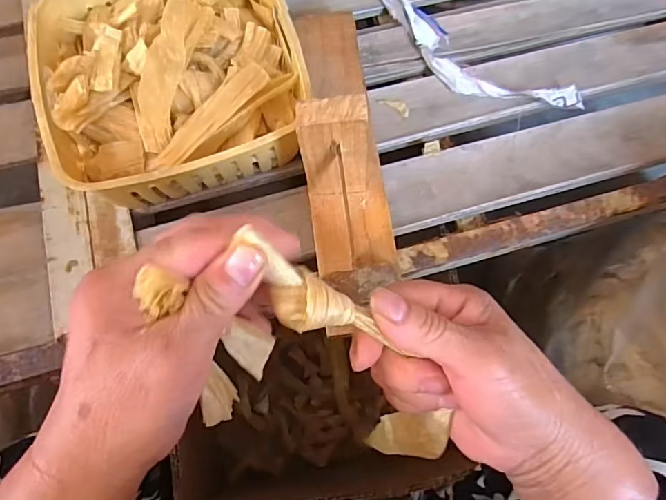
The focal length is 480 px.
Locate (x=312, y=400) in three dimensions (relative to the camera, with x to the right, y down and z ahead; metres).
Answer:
(-0.029, 0.202, 0.671)

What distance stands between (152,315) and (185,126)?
0.187 metres

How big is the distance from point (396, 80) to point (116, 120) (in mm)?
242

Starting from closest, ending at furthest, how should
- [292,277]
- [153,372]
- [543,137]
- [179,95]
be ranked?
[153,372], [292,277], [179,95], [543,137]

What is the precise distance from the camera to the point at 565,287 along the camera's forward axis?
1.895ft

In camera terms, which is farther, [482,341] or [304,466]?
[304,466]

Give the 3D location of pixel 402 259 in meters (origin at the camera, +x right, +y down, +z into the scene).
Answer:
(0.054, 0.006, 0.384)

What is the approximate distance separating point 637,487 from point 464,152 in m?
0.260

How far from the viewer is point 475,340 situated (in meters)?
0.222

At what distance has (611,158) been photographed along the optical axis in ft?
1.338

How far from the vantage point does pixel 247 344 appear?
0.239 meters

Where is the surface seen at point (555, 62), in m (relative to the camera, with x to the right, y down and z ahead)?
(0.204, -0.173, 0.438)

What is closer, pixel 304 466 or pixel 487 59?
pixel 487 59

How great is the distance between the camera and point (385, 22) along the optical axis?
18.21 inches

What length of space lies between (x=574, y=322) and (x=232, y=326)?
0.374 metres

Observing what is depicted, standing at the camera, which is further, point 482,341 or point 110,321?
point 482,341

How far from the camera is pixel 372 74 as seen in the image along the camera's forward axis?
424 mm

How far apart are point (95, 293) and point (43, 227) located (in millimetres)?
233

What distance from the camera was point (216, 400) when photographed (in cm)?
23.5

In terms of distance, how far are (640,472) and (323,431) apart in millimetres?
474

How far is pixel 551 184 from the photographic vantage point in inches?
15.79

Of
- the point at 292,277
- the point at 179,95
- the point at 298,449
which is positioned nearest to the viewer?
the point at 292,277

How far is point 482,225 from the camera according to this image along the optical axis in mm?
403
